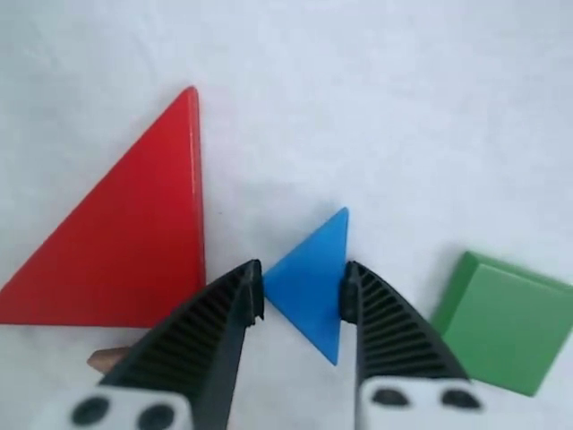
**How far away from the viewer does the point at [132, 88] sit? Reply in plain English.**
The distance between the camera and the point at [132, 88] comes out to 0.114m.

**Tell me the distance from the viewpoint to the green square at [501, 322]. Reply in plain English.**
Looking through the camera, the green square at [501, 322] is about 0.118m away.

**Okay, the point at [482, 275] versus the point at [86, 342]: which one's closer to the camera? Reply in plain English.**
Comparing the point at [482, 275] and the point at [86, 342], the smaller distance from the camera belongs to the point at [482, 275].

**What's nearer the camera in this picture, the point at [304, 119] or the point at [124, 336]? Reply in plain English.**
In this photo, of the point at [304, 119] and the point at [124, 336], the one closer to the camera is the point at [304, 119].

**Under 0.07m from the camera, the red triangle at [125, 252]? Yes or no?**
no

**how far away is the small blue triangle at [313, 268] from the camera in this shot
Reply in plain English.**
From the viewpoint of this photo, the small blue triangle at [313, 268] is 0.114m away.

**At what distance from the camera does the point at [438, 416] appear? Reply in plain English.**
The distance from the camera to the point at [438, 416] is 0.071m.

